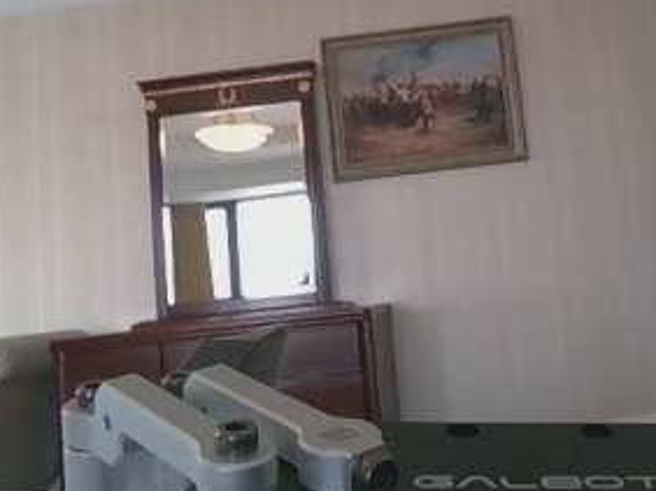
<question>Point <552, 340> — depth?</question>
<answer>3.41 m.</answer>
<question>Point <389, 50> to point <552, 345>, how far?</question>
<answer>1.31 m.</answer>
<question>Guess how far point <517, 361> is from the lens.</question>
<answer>3.44 m.</answer>
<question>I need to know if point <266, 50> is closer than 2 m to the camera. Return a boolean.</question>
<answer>False</answer>
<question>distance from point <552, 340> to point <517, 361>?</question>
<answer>0.15 m.</answer>
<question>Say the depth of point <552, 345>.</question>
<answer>3.42 m.</answer>
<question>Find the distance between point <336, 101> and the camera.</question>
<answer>3.61 m.</answer>
